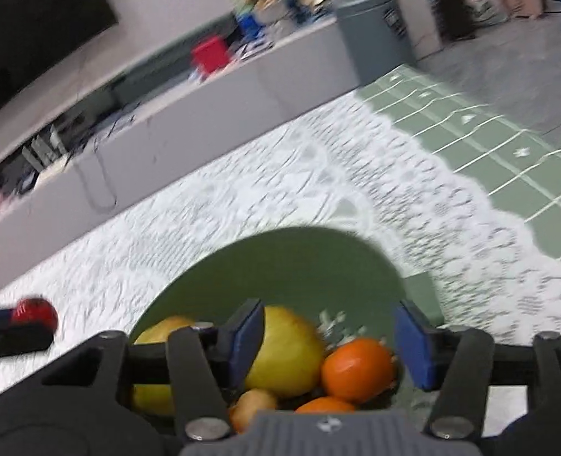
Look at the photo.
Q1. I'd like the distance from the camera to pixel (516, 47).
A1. About 139.2 centimeters.

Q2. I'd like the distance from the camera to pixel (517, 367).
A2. About 7.9 centimeters.

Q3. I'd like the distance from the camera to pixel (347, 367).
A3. About 22.8 centimeters.

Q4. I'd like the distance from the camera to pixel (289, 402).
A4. About 25.5 centimeters.

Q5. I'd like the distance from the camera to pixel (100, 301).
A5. About 48.5 centimeters.

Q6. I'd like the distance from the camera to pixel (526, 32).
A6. About 145.6 centimeters.

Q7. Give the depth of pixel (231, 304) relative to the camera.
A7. About 30.5 centimeters.

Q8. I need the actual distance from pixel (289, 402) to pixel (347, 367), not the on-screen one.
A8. About 5.4 centimeters.

